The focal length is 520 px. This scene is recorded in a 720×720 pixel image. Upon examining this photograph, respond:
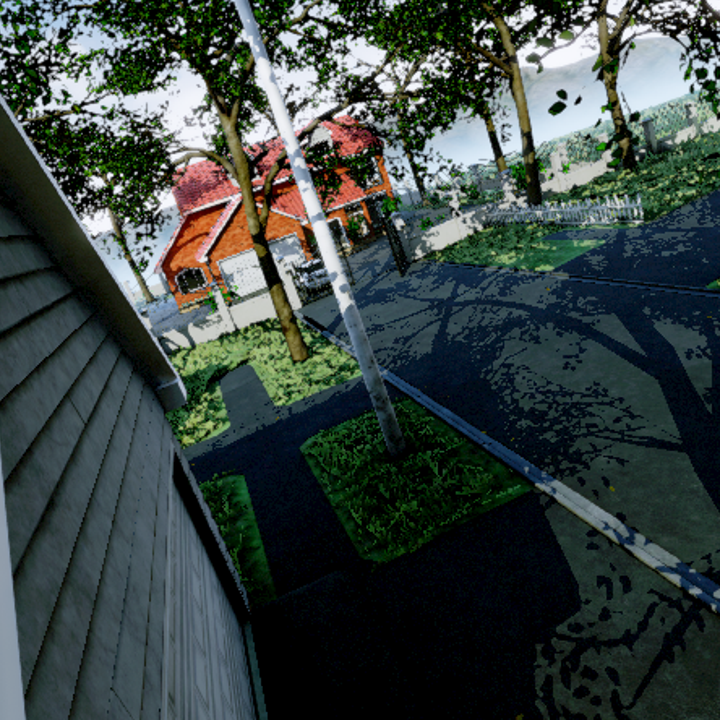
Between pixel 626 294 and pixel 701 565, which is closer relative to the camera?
pixel 701 565

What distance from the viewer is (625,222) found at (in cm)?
1917

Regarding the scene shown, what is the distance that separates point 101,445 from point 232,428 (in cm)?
1023

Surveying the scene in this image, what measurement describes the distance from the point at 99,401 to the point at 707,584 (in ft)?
20.7

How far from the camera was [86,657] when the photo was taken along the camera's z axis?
7.32 feet

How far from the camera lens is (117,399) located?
14.2ft

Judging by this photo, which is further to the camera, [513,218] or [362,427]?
[513,218]

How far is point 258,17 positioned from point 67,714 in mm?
8955

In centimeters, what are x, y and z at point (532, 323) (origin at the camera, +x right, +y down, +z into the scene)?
(450, -102, 1376)

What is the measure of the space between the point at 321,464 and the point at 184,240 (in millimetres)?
29075

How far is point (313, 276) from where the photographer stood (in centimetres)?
2591

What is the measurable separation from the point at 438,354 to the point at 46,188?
37.2 ft

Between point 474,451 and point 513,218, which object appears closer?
point 474,451

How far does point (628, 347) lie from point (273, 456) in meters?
7.76

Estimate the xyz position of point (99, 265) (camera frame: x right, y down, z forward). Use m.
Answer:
(-2.25, -0.83, 4.33)

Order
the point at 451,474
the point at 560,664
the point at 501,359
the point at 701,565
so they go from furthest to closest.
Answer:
1. the point at 501,359
2. the point at 451,474
3. the point at 701,565
4. the point at 560,664

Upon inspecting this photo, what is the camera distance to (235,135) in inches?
584

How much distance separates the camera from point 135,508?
3654mm

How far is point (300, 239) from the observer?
3150 cm

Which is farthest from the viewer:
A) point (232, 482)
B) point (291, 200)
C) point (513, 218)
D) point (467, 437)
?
point (291, 200)

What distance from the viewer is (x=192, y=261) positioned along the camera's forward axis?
35.3 m

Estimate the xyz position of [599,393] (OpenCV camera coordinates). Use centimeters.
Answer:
(436, 55, 982)

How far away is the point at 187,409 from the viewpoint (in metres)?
15.8
